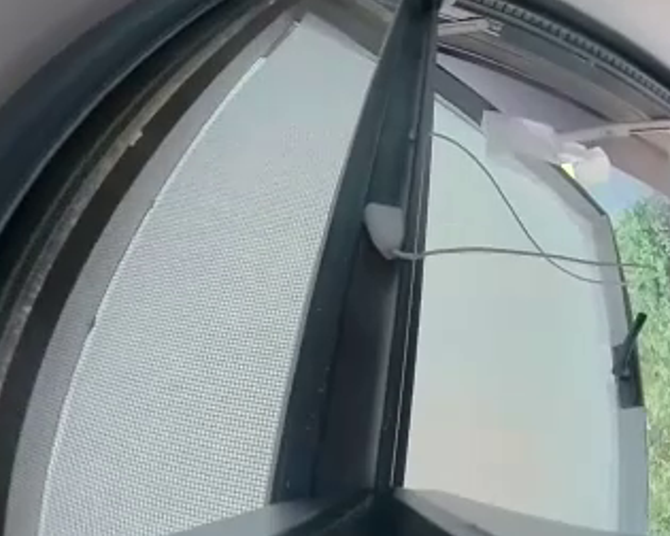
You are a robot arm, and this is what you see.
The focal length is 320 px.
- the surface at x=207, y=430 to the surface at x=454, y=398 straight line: 23 cm
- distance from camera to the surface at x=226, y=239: 28 cm
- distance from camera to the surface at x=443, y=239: 38 cm
